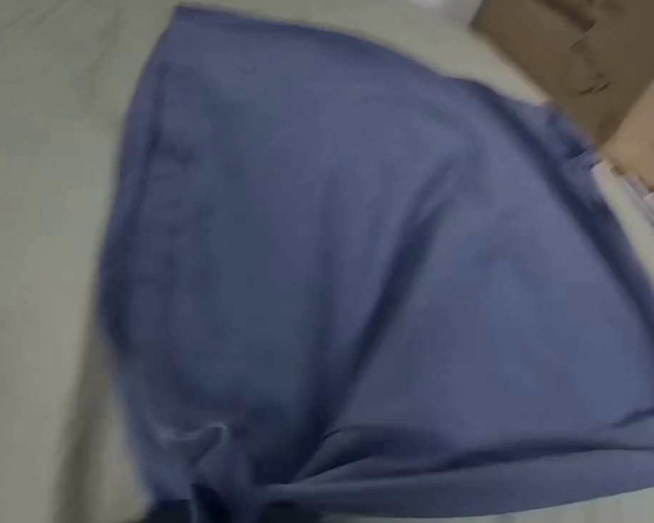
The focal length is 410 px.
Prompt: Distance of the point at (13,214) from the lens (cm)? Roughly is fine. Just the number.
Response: 15

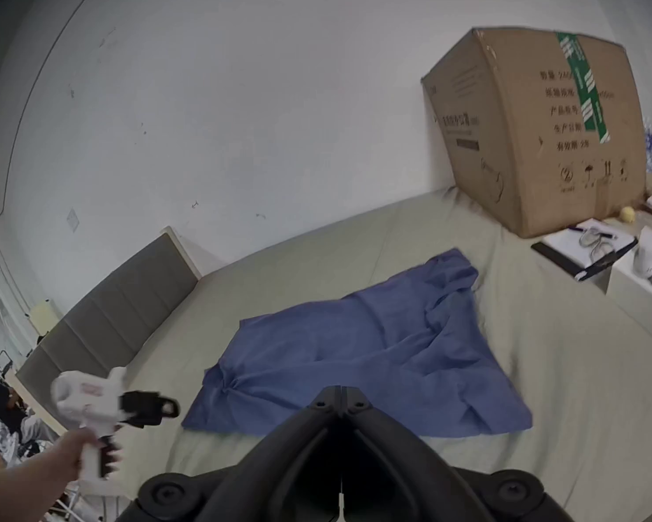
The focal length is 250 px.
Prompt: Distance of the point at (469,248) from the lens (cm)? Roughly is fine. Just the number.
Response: 54

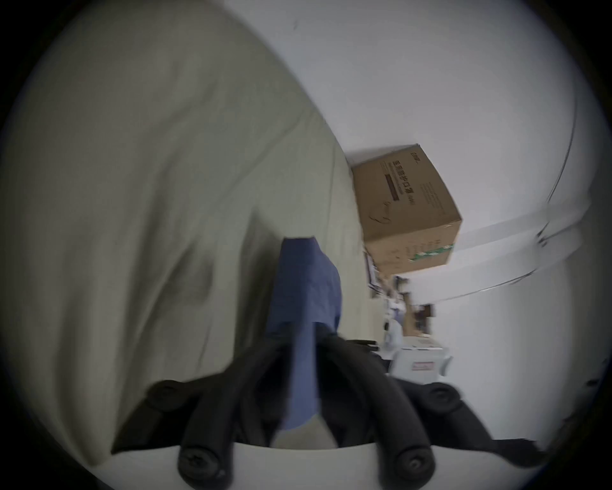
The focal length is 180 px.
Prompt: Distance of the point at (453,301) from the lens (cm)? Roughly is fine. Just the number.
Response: 238

